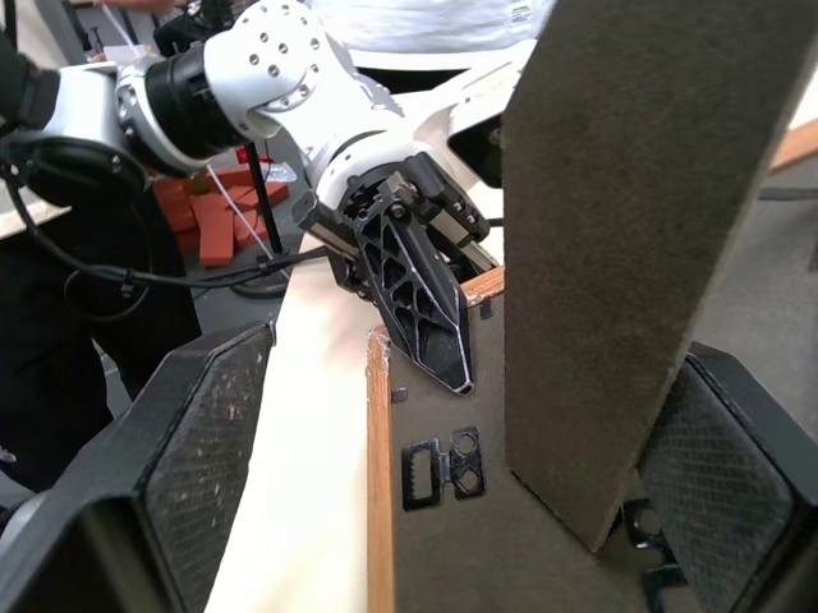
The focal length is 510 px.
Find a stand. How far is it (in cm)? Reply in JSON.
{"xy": [625, 256], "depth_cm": 6.5}
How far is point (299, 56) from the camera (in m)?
0.249
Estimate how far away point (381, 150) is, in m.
0.208
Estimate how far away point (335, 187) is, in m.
0.213
